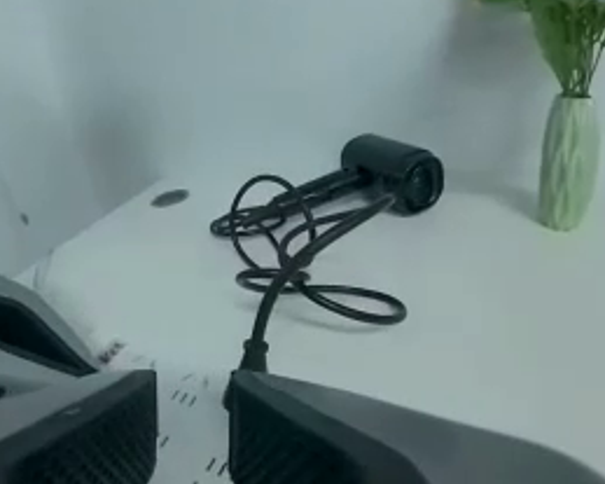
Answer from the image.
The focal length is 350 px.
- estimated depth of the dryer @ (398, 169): 389 millimeters
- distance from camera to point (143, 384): 96 millimeters
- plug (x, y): (258, 354)
